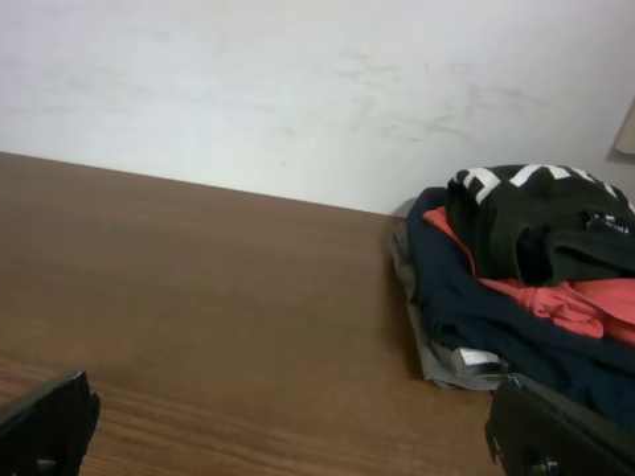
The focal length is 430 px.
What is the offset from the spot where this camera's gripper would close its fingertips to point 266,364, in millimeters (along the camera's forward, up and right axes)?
(243, -65, -35)

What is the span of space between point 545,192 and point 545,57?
20.9 cm

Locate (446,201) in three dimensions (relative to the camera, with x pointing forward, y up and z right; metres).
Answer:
(0.507, 0.042, 0.149)

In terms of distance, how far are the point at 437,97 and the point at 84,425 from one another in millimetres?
547

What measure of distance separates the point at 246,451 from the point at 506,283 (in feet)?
0.804

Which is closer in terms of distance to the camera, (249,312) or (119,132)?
(249,312)

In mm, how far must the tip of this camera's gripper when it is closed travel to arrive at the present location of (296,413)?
225

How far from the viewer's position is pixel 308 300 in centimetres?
42.1

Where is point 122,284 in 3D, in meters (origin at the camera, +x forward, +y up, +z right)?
(0.398, -0.045, -0.186)

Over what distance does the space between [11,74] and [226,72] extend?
0.319 meters

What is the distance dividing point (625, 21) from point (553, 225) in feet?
1.020

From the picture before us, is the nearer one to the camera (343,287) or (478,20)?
(343,287)

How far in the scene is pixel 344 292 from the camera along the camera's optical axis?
441 millimetres

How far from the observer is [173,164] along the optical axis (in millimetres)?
622

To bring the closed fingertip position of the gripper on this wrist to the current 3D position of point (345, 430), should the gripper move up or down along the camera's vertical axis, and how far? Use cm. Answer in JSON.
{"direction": "down", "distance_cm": 9.7}

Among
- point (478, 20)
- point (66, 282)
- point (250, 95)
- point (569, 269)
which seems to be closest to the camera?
point (569, 269)

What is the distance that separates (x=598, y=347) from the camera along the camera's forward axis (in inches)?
12.99

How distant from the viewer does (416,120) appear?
0.565 m

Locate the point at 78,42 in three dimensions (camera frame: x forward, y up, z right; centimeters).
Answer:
(55.5, 26.3, -32.2)

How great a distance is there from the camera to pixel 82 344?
1.067ft

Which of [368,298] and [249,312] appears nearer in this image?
[249,312]

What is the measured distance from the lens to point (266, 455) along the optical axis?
10.59 inches

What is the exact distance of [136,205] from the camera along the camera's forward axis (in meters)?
0.544

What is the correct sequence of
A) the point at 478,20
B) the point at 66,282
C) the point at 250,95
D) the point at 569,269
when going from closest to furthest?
the point at 569,269 < the point at 66,282 < the point at 478,20 < the point at 250,95

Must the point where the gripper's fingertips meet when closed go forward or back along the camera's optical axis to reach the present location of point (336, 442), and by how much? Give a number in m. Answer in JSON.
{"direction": "forward", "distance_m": 0.191}

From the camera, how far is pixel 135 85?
22.61 inches

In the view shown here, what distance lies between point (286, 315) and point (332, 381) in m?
0.084
